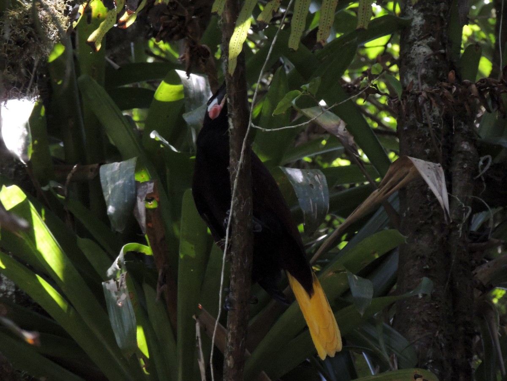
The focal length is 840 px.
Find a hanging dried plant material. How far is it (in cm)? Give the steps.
Pixel: (394, 184)
Endpoints: (310, 261), (441, 166)
Apparent size = sqrt((441 - 310)^2 + (261 - 166)^2) = 162 px
Physical size: about 22.3 cm
Distance = focal length * physical size / apparent size = 840 * 22.3 / 162 = 115.6 cm
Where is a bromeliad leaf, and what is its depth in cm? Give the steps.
Pixel: (119, 191)
Endpoints: (119, 162), (119, 231)
Apparent size = 231 - 162 = 69 px
Physical size: about 10.2 cm
Distance = focal length * physical size / apparent size = 840 * 10.2 / 69 = 124.2 cm
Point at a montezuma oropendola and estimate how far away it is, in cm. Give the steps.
Pixel: (265, 224)
Endpoints: (204, 116), (334, 354)
Apparent size = sqrt((334 - 204)^2 + (354 - 116)^2) = 271 px
Physical size: about 43.8 cm
Distance = focal length * physical size / apparent size = 840 * 43.8 / 271 = 135.8 cm
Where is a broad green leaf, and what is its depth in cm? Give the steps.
Pixel: (125, 140)
Endpoints: (85, 75), (175, 246)
Apparent size = sqrt((175 - 85)^2 + (246 - 75)^2) = 193 px
Physical size: about 33.2 cm
Distance = focal length * physical size / apparent size = 840 * 33.2 / 193 = 144.5 cm
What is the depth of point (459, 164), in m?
1.452
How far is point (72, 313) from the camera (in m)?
1.246
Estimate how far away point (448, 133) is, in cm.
150.5
